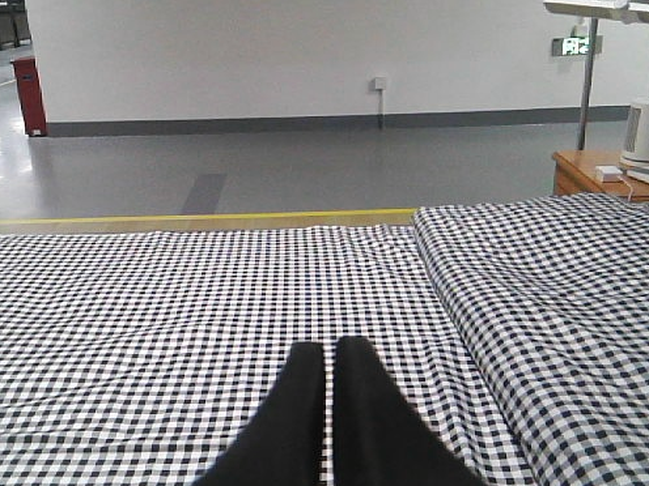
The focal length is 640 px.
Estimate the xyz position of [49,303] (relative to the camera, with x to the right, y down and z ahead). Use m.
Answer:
(-0.498, 0.110, 1.192)

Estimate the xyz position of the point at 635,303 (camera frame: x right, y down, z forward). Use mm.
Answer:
(450, 88, 949)

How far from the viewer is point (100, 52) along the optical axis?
4.216 metres

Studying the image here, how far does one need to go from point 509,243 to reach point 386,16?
3.320m

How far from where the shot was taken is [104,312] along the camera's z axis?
1.144 meters

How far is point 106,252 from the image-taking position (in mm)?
1408

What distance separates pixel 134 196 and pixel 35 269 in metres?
1.980

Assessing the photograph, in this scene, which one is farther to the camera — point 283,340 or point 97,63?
point 97,63

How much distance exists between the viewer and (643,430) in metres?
0.695

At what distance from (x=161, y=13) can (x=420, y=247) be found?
134.26 inches

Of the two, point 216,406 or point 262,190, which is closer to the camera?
point 216,406

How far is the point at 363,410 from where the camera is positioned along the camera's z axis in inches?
3.59

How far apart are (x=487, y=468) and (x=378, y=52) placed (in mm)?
3832

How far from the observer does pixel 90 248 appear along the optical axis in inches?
56.31

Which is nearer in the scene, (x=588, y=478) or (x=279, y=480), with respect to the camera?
(x=279, y=480)

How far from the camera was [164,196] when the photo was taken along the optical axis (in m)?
3.247

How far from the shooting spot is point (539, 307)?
95.6cm
